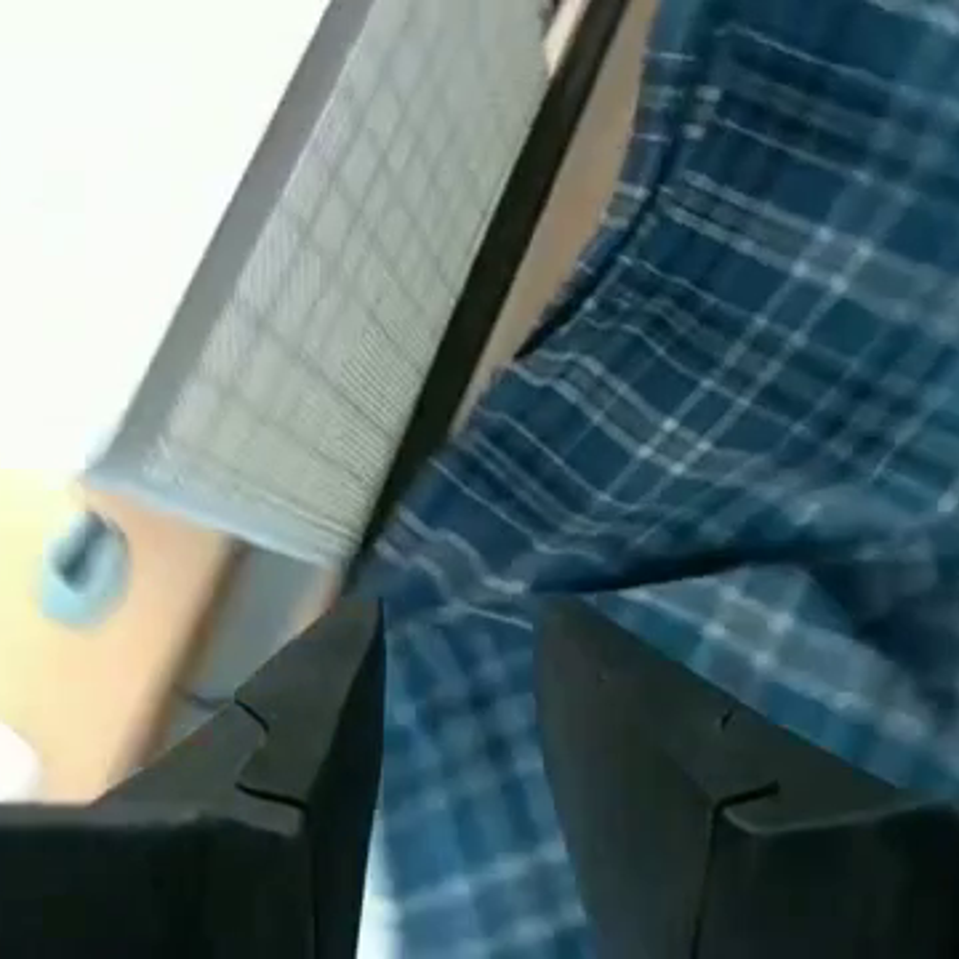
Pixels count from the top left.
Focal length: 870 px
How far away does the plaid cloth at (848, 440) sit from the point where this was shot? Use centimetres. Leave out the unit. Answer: 34.3
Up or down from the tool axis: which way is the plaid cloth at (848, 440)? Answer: down
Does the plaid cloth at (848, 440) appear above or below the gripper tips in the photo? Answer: above
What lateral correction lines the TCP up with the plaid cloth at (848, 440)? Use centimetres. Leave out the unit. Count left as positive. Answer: -17.2
